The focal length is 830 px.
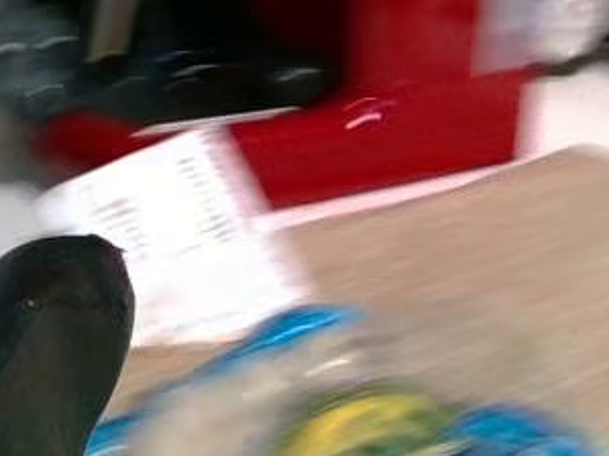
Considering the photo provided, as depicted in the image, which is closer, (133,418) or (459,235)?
(133,418)

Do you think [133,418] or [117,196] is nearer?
[133,418]

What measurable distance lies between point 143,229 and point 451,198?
15.6cm

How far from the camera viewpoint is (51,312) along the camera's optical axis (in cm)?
8.0

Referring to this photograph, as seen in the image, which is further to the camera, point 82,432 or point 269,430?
point 269,430

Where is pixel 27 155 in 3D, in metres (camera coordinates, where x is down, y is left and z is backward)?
(-0.039, 0.151, -0.446)

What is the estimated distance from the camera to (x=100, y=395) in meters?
0.096

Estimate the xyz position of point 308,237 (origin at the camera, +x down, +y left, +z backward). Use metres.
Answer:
(0.004, -0.001, -0.364)

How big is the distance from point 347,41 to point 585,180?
0.484 ft

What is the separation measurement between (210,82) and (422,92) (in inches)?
4.29

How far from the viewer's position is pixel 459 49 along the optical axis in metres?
0.403

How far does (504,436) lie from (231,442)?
0.074 meters

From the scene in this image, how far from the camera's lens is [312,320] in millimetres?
279

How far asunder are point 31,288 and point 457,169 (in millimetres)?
372

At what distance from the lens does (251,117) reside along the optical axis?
0.386 metres

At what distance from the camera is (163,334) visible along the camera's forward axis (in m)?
0.291

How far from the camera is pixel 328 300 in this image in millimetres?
319

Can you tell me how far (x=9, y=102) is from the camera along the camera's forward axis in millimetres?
369

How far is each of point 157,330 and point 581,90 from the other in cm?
39.1

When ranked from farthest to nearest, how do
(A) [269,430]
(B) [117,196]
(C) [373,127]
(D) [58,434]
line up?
(C) [373,127] → (B) [117,196] → (A) [269,430] → (D) [58,434]

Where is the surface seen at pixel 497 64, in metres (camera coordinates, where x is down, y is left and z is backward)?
(-0.084, -0.099, -0.418)

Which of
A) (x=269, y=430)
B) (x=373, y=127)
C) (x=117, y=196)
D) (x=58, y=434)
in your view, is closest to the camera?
(x=58, y=434)

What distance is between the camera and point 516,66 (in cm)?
42.5
